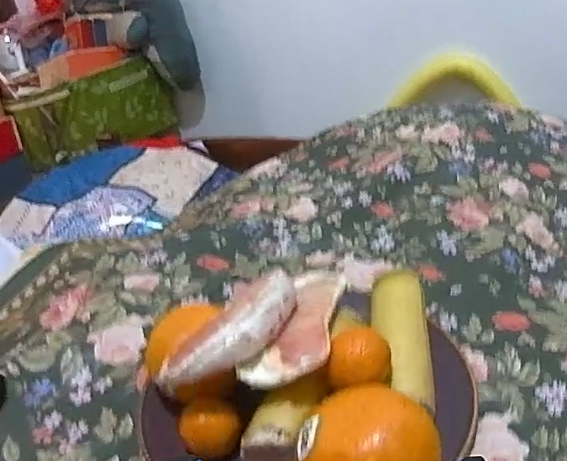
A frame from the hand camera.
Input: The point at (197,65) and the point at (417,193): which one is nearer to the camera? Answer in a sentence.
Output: In the depth comparison of the point at (197,65) and the point at (417,193), the closer one is the point at (417,193).
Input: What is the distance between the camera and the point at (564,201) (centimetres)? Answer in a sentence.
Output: Judging by eye, the point at (564,201) is 50.1 centimeters from the camera.
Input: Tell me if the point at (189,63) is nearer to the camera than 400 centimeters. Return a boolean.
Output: true
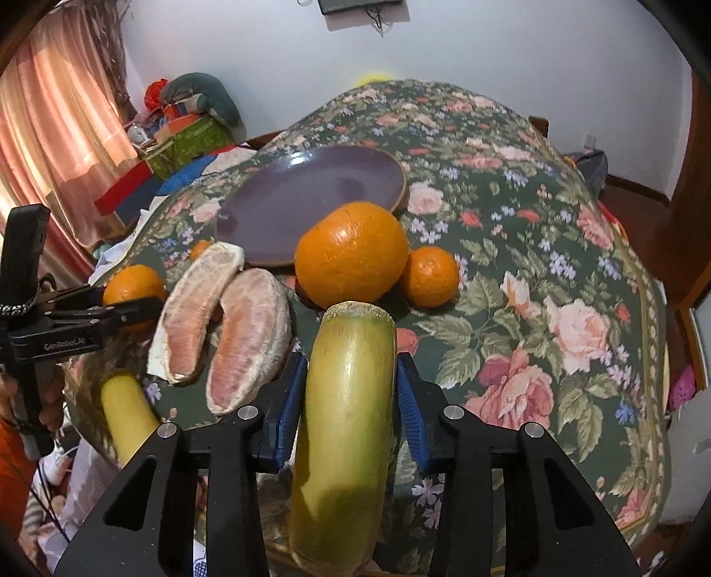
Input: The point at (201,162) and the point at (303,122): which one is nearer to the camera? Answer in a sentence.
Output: In the depth comparison of the point at (201,162) and the point at (303,122), the closer one is the point at (303,122).
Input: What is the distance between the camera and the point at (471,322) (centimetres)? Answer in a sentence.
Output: Judging by eye, the point at (471,322) is 15.0 centimeters from the camera.
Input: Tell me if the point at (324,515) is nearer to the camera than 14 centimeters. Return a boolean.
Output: true
